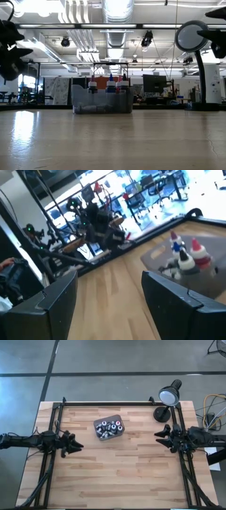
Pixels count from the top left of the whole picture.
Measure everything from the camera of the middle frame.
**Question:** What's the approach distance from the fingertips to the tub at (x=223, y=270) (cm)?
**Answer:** 17.7 centimetres.

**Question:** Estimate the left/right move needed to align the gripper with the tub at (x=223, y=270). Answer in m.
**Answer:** 0.235 metres to the right.

